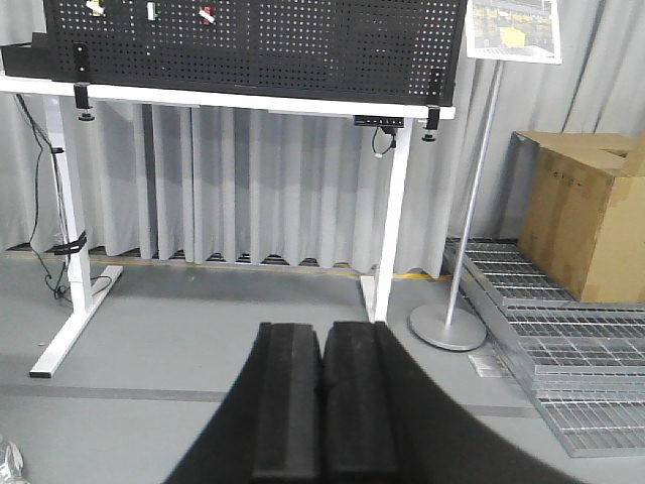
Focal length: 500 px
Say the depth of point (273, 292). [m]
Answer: Around 2.022 m.
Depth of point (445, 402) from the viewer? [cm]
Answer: Around 8.6 cm.
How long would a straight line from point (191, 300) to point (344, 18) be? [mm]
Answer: Around 1195 mm.
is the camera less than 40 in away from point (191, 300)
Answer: No.
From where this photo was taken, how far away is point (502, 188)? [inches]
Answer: Around 89.4 in.
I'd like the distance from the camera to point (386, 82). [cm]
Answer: Around 126.8 cm.
